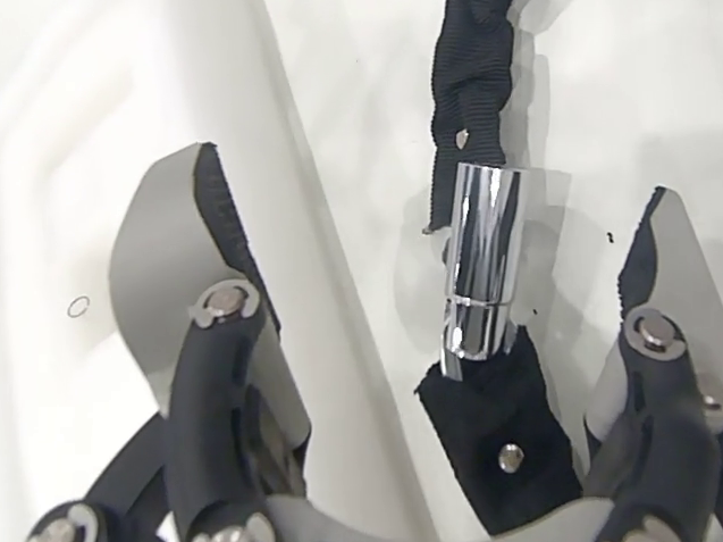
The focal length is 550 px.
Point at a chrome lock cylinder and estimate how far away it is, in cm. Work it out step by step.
Pixel: (481, 265)
Edge pixels: (471, 360), (492, 167)
Size in the image = √((492 - 471)² + (360 - 167)²) = 194 px
True size ≈ 4.9 cm
Distance = focal length · true size / size in the image = 550 · 4.9 / 194 = 13.9 cm
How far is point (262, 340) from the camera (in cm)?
8.7
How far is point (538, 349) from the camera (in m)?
0.156
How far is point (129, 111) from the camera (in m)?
0.233
